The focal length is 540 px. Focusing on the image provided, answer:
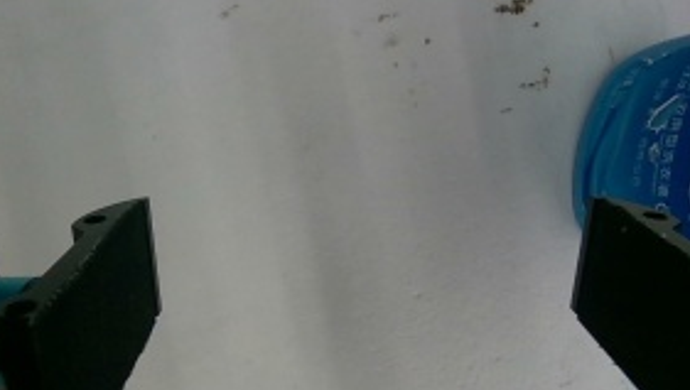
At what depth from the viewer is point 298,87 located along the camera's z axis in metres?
0.22

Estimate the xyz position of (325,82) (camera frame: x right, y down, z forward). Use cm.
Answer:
(-0.8, -4.7, 22.1)

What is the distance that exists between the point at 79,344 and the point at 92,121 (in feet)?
0.53

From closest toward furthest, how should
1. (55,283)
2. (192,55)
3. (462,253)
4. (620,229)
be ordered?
(55,283), (620,229), (192,55), (462,253)

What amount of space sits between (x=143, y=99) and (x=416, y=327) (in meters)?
0.15

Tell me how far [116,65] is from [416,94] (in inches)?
4.87

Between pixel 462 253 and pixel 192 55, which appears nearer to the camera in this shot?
pixel 192 55

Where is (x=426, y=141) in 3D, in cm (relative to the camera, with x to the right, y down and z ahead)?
(3.4, -2.3, 22.8)

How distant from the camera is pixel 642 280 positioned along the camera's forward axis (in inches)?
3.45

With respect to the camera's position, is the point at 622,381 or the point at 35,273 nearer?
the point at 35,273

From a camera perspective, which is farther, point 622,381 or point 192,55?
point 622,381

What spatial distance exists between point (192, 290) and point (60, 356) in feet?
0.52

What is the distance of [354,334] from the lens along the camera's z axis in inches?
9.13

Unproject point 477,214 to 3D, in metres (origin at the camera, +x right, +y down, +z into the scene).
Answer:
(0.057, 0.008, 0.234)

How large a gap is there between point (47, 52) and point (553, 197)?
0.22 metres

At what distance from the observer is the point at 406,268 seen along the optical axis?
0.762ft

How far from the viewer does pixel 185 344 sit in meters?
0.22

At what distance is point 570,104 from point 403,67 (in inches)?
2.92

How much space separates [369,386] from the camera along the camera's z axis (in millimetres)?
235

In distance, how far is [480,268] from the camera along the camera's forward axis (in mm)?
236

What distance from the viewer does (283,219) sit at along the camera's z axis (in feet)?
0.73

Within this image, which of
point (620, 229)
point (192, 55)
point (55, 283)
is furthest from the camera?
point (192, 55)

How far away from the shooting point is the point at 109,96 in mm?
211
